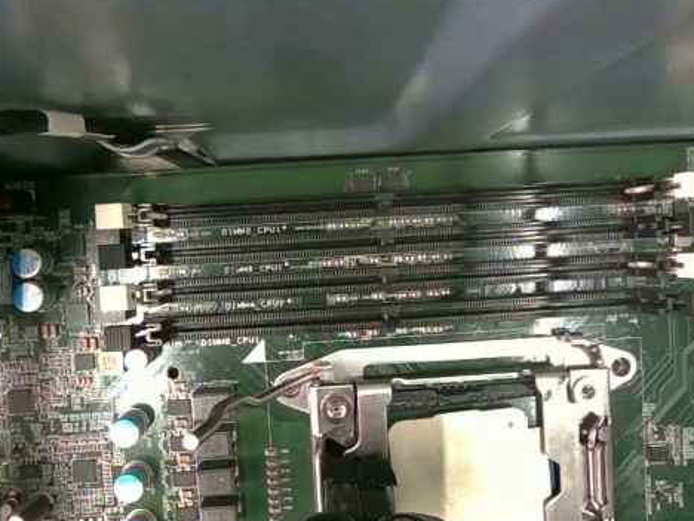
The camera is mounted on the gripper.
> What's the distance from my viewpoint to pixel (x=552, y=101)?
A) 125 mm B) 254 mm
A) 125 mm
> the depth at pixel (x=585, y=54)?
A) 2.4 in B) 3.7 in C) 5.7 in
B) 3.7 in
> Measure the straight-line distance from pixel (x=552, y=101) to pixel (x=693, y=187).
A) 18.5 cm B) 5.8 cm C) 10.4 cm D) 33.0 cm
B) 5.8 cm
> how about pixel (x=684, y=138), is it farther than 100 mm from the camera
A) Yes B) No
A) Yes
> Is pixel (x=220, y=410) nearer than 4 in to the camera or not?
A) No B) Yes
A) No
